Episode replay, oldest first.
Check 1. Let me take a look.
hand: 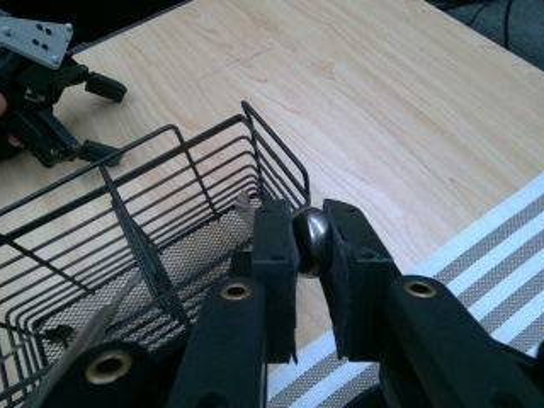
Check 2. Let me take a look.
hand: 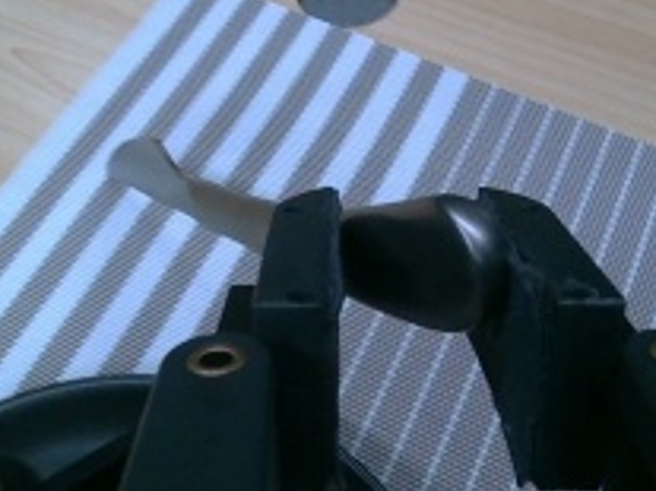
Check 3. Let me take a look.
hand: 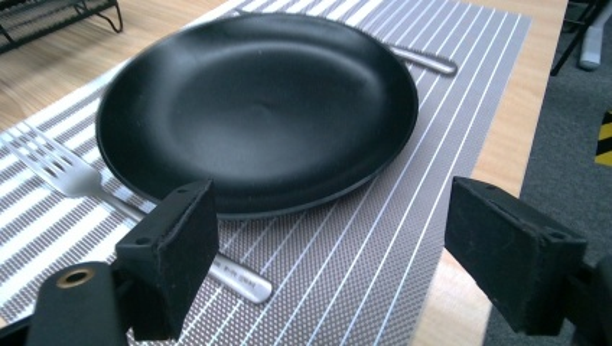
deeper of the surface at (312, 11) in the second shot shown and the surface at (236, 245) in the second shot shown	The surface at (312, 11) in the second shot shown
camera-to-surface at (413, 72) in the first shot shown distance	41.3 centimetres
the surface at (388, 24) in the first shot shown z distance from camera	45.8 centimetres
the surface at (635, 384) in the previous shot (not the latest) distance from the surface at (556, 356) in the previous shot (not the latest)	0.9 centimetres
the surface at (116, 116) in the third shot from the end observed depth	42.0 centimetres
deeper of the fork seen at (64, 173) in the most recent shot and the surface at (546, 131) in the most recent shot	The surface at (546, 131) in the most recent shot
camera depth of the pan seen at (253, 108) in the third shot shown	23.1 centimetres
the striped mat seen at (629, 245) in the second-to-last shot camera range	25.5 centimetres
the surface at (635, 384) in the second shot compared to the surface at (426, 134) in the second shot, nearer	The surface at (635, 384) in the second shot
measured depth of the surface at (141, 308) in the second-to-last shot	25.7 centimetres
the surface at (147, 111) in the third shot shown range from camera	21.8 centimetres
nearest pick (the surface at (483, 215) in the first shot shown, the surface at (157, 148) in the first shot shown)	The surface at (483, 215) in the first shot shown
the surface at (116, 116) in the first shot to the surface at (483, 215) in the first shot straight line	39.0 centimetres
